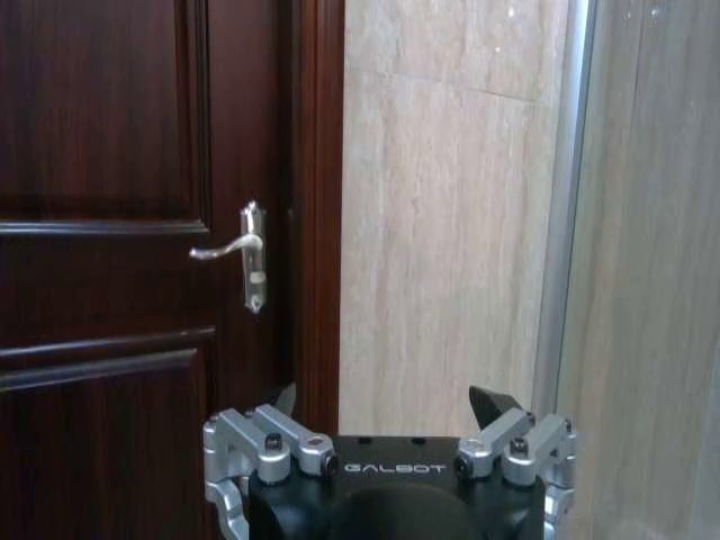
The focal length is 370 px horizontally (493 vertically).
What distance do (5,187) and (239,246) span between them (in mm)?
328

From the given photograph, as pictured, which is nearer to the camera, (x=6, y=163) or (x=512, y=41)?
(x=6, y=163)

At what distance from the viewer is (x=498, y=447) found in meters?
0.145

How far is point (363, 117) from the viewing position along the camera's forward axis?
630mm

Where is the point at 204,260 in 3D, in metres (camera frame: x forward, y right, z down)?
(0.646, -0.288, -0.019)

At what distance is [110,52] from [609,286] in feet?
3.186

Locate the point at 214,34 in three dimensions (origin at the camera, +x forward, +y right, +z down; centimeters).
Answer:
(61.0, -25.6, -30.2)

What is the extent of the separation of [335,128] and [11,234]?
49.4 cm

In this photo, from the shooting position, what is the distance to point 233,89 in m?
0.632

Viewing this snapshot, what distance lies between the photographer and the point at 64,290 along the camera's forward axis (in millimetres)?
571

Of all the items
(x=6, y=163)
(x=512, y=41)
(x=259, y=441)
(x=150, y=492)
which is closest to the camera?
(x=259, y=441)

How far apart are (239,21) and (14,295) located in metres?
0.473

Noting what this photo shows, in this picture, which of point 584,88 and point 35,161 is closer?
point 35,161

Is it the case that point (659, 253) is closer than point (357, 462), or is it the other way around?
point (357, 462)

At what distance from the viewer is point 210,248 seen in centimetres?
64.8

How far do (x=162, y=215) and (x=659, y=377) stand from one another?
917 mm

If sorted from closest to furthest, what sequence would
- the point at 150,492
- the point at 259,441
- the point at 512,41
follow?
the point at 259,441 < the point at 150,492 < the point at 512,41

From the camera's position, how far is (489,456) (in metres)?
0.138

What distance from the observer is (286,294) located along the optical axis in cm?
67.4

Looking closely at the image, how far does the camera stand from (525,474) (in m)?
0.131

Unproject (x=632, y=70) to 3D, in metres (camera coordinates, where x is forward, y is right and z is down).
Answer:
(0.736, 0.534, -0.309)

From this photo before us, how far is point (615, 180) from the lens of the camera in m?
0.775

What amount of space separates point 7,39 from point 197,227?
304 millimetres
